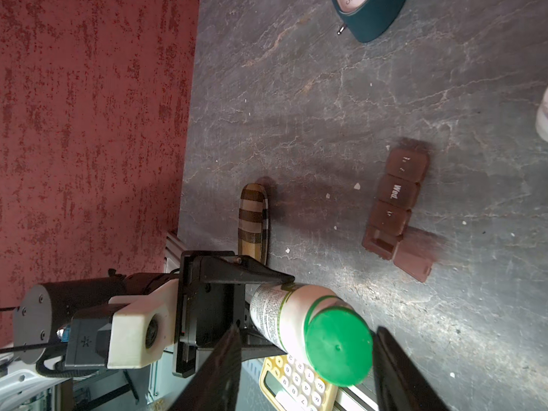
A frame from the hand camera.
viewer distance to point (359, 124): 32.0 centimeters
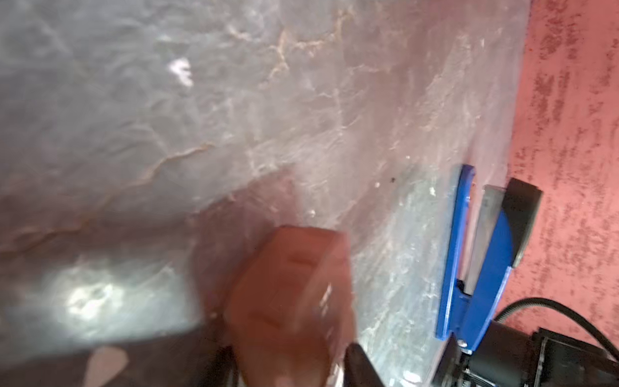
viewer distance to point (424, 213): 23.6 centimeters
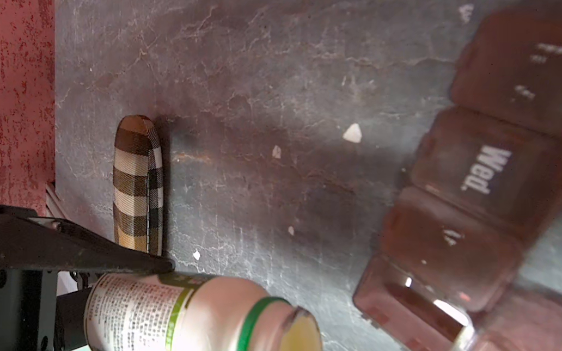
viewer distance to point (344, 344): 20.7 centimeters
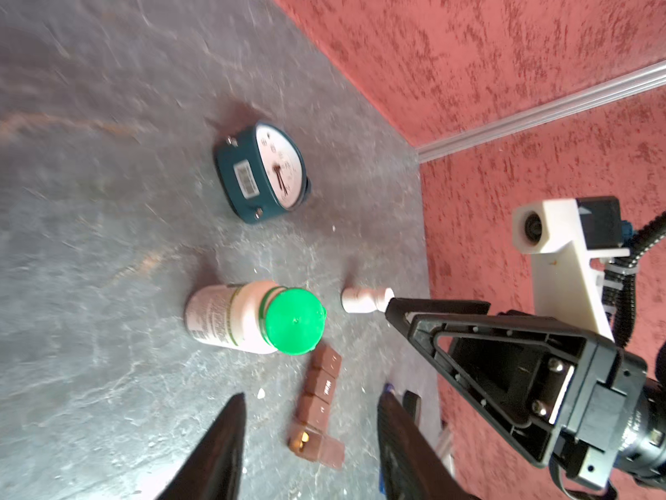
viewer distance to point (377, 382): 50.2 centimeters
